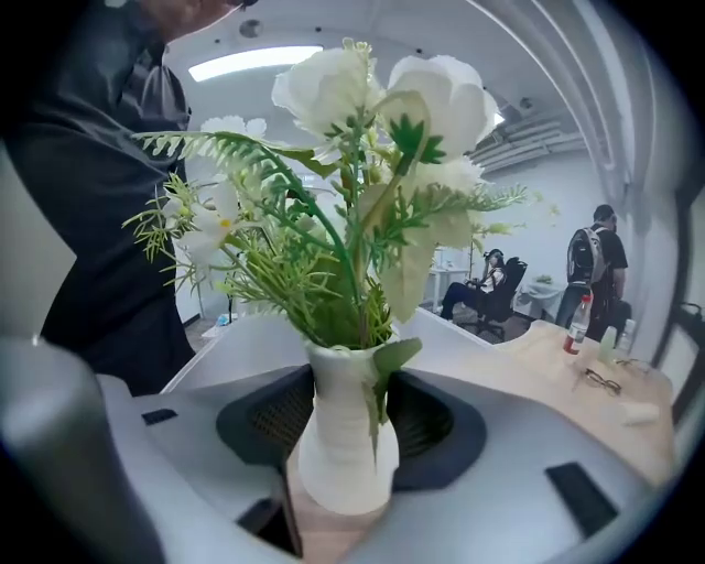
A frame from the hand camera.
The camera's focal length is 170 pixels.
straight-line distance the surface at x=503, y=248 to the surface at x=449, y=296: 4.9 feet.
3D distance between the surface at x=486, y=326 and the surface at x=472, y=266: 5.2 feet.
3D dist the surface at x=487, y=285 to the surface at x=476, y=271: 5.0 feet.
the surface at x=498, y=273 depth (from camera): 5.2 feet.
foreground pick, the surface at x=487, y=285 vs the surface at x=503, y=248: The surface at x=487, y=285.
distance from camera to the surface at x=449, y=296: 7.1 feet.
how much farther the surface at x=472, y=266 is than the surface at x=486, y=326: 3.6 feet.
